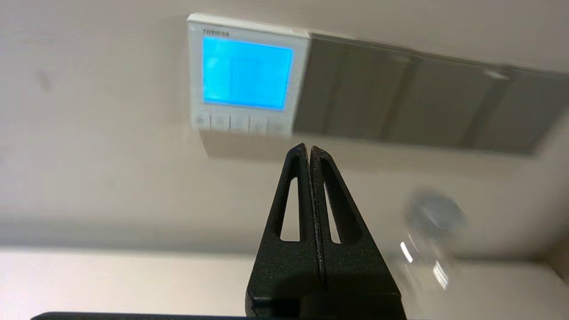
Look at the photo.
Looking through the camera, the buttons at [240, 122] is about 0.245 metres away.
Looking through the camera, pixel [76, 301] is about 0.284 metres away.
Looking through the camera, pixel [493, 93] is about 0.244 metres away.
Looking through the camera, pixel [146, 183] is about 0.303 metres away.
